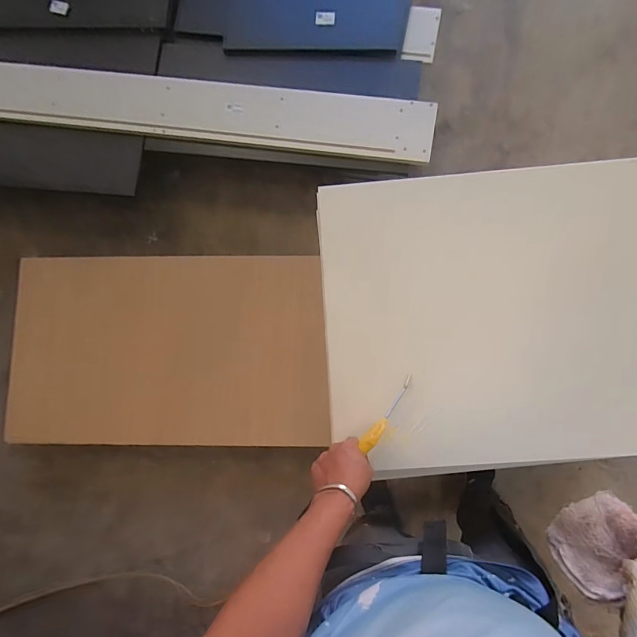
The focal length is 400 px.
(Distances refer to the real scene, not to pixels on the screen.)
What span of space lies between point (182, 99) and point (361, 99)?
1.827 feet

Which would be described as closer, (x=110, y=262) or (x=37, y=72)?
(x=110, y=262)

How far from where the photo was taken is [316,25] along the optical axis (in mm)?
1383

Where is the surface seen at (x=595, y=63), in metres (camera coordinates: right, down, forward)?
(0.972, -0.869, 1.441)

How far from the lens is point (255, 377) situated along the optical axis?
1.282m

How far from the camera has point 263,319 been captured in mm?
1290

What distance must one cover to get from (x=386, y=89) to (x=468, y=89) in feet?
0.981

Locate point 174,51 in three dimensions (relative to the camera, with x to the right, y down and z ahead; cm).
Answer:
(-45.4, -84.0, 148.1)

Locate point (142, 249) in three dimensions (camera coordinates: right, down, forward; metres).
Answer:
(-0.633, -0.229, 1.574)

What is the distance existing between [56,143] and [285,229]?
0.760 meters

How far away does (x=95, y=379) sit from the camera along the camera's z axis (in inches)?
51.03

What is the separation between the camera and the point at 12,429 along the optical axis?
1.252 m

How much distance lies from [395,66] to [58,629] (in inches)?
82.00

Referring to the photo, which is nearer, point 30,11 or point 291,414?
point 291,414

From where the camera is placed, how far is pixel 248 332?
4.285 ft

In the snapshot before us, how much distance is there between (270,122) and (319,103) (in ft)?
0.534

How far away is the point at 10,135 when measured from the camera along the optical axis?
149.2 centimetres

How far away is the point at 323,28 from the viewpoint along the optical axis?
4.541 feet

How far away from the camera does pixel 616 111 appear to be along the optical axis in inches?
53.63

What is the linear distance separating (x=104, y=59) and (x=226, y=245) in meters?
0.688

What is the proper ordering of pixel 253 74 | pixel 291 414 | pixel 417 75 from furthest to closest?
pixel 253 74, pixel 417 75, pixel 291 414

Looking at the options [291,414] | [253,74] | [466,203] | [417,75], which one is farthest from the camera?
[253,74]
